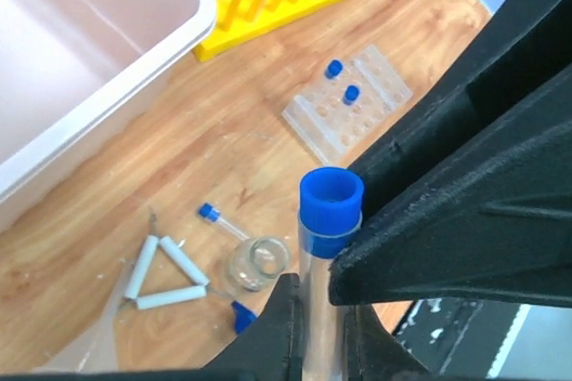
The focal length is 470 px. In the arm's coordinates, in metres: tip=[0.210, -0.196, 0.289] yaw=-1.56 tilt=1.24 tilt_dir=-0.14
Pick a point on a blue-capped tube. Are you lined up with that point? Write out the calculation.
Blue-capped tube: at (330, 184)
Going straight down, the gripper lands at: (325, 291)
Error right in the picture ≈ -0.024 m
Error up in the picture ≈ 0.010 m
Picture right, in the arm's axes = (cos(yaw), sin(yaw)) = (cos(-1.56), sin(-1.56)) = (0.011, -1.000)
Picture up, in the arm's axes = (-sin(yaw), cos(yaw)) = (1.000, 0.011)
Move = error right * picture right + error up * picture up = -0.024 * (0.011, -1.000) + 0.010 * (1.000, 0.011) = (0.010, 0.024) m
New position = tip + move = (0.210, -0.196) + (0.010, 0.024) = (0.220, -0.172) m
Distance to move = sqrt(0.010^2 + 0.024^2) = 0.026 m
Lined up (within 0.02 m)? 0.026 >= 0.02, so no
